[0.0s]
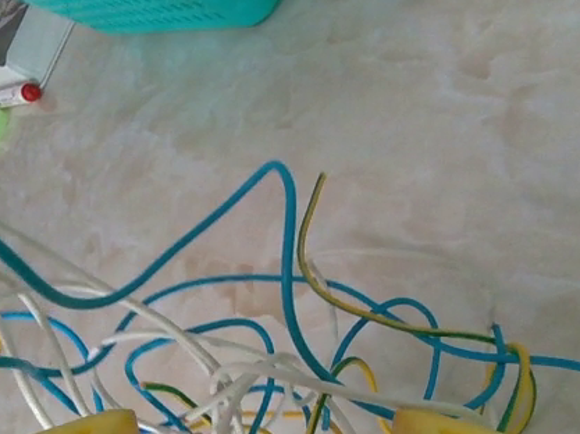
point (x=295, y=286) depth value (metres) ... 0.205
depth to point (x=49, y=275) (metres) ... 0.332
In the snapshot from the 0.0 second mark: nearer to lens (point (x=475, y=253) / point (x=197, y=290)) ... point (x=475, y=253)
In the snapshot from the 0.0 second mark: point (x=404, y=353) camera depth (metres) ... 0.168
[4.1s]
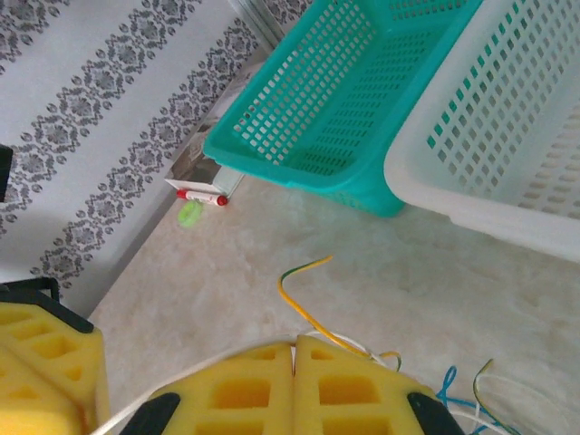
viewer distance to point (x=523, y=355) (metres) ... 0.218
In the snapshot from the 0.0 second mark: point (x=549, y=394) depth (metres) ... 0.139
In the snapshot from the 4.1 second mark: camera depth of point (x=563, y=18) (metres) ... 0.276
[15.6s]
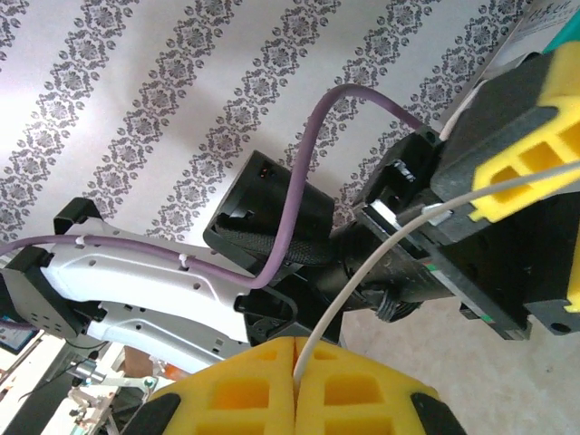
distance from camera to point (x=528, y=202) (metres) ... 0.107
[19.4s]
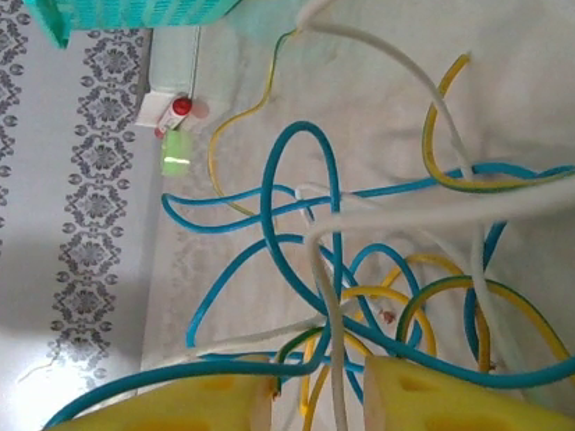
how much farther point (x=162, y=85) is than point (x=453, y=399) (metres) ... 0.400
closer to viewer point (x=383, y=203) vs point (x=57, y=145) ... point (x=383, y=203)
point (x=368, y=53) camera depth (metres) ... 0.156
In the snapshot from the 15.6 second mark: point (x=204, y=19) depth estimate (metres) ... 0.588
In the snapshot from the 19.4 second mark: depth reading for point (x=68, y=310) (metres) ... 0.689
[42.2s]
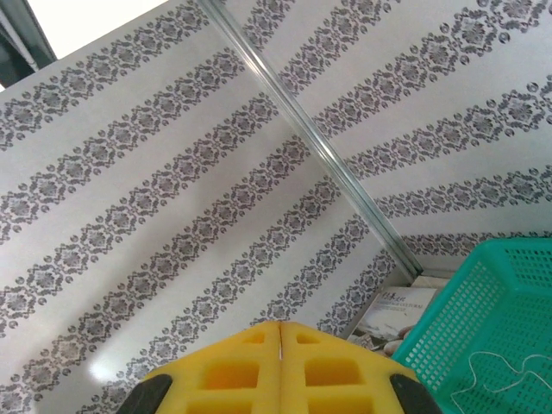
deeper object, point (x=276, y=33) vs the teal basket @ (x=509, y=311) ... point (x=276, y=33)
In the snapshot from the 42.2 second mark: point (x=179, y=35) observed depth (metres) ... 0.783
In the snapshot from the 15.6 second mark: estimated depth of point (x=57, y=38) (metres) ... 0.582
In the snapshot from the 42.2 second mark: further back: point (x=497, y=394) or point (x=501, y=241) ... point (x=501, y=241)
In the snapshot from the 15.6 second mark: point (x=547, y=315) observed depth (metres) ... 0.134
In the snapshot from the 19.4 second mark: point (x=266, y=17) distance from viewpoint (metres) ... 0.269
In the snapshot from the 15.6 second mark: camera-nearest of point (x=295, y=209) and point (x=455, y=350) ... point (x=295, y=209)
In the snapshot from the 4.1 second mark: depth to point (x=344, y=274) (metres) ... 0.333
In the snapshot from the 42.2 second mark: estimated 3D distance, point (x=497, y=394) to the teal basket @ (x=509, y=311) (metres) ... 0.168
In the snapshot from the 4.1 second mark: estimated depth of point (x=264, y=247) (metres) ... 0.425
